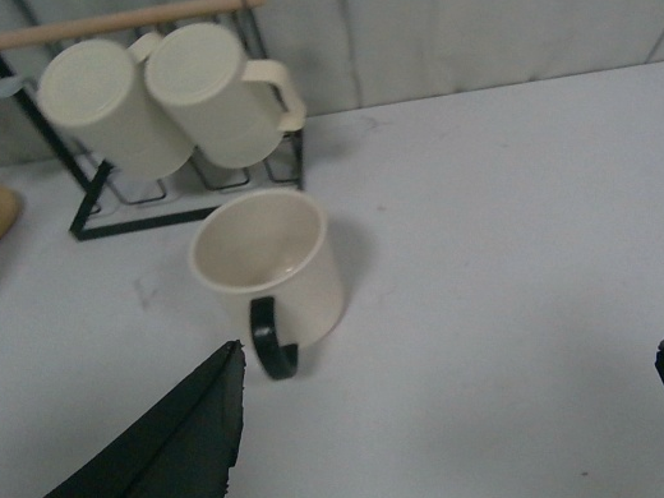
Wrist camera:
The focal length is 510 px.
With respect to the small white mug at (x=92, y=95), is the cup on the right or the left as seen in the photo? Right.
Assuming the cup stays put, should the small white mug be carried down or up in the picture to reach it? Down.
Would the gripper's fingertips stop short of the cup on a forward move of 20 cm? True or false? True.
